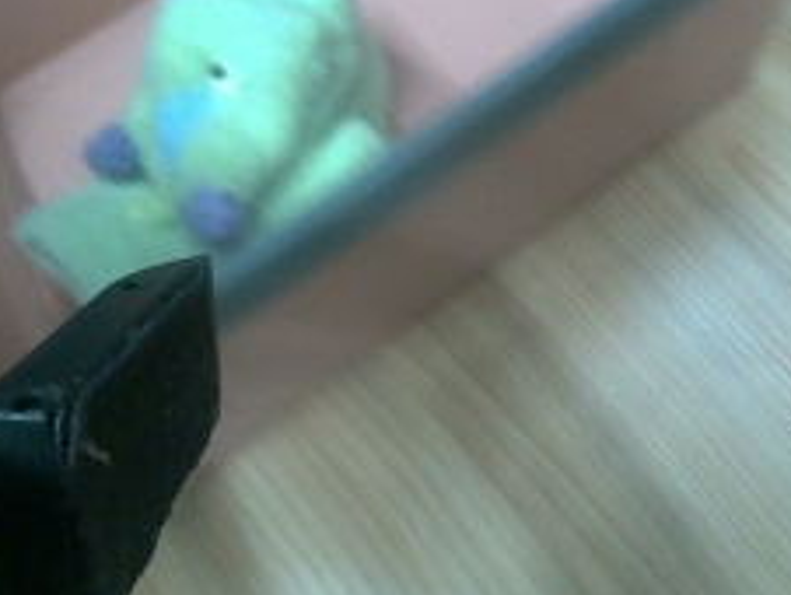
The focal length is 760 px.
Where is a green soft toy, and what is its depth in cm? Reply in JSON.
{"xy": [253, 120], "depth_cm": 20.3}
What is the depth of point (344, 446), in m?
0.21
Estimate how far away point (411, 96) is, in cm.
25.5
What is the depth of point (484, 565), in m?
0.19
